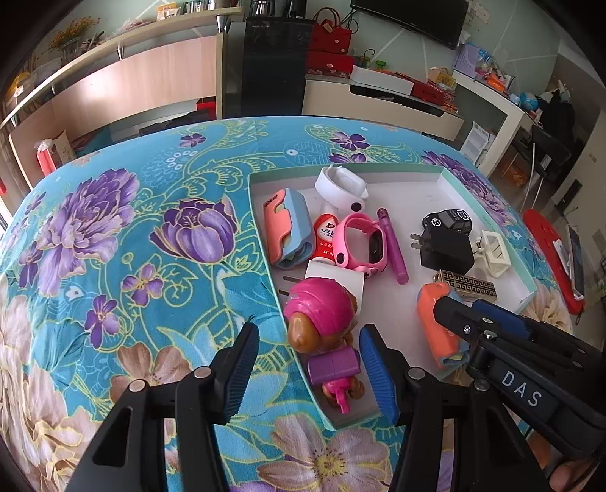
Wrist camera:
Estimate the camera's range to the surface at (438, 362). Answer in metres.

0.136 m

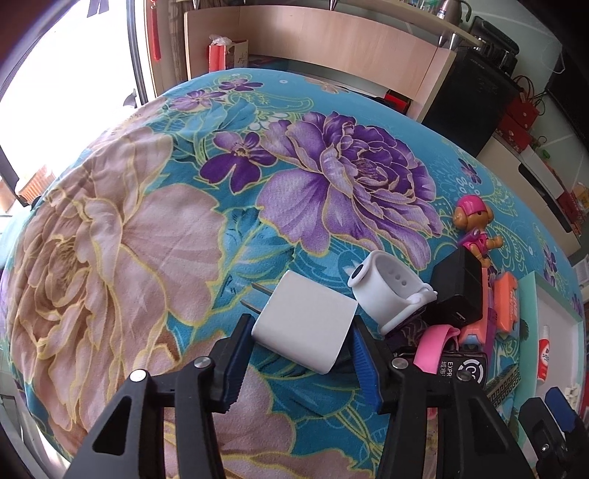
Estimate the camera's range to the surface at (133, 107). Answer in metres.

0.979 m

